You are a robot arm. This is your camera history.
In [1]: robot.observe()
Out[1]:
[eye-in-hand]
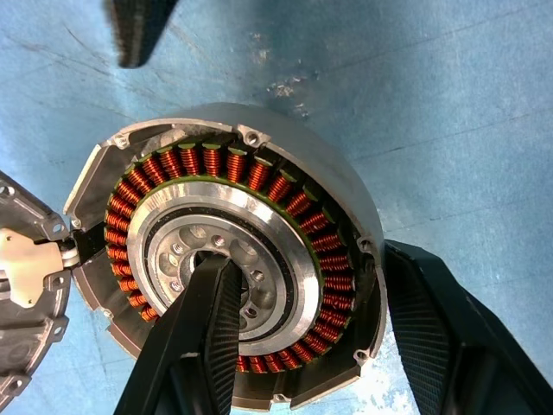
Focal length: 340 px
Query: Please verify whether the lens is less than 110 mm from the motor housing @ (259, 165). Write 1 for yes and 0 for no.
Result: 1
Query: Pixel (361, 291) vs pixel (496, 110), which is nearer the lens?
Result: pixel (361, 291)
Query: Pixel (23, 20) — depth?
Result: 141 mm
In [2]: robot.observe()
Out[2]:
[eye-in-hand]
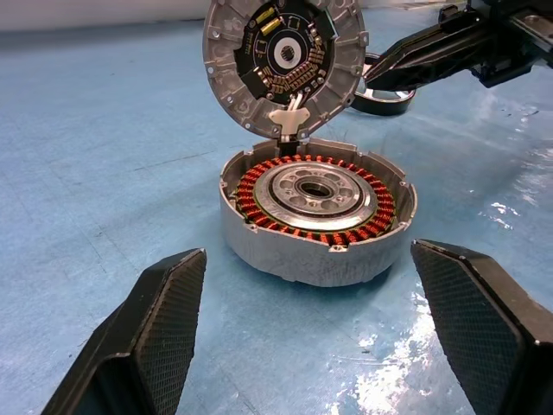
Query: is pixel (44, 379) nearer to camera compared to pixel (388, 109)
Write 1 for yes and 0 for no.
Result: 1
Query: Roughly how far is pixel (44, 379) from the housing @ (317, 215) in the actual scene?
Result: 113 mm
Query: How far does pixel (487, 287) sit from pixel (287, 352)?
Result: 77 mm
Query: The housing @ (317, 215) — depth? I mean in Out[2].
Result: 144 mm
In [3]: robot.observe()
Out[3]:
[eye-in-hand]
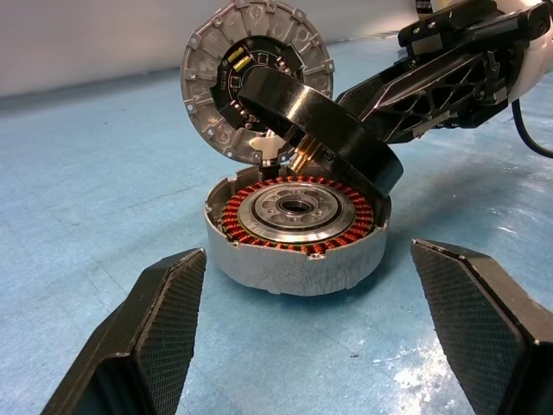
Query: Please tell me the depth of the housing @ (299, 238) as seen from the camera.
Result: 146 mm
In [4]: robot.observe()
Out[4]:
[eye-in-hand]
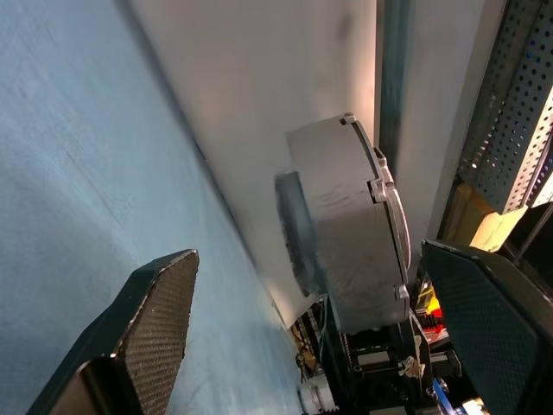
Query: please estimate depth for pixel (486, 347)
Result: 74 mm
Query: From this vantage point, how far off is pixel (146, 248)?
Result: 226 mm
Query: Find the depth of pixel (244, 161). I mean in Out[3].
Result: 192 mm
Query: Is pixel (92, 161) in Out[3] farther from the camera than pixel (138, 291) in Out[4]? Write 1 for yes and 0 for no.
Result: 1
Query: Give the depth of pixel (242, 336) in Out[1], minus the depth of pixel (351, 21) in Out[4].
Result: -342 mm
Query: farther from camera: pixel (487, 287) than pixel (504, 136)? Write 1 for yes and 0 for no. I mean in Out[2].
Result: 0
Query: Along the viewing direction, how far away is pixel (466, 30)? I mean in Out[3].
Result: 153 mm
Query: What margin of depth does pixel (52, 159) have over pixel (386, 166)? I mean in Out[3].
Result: 146 mm
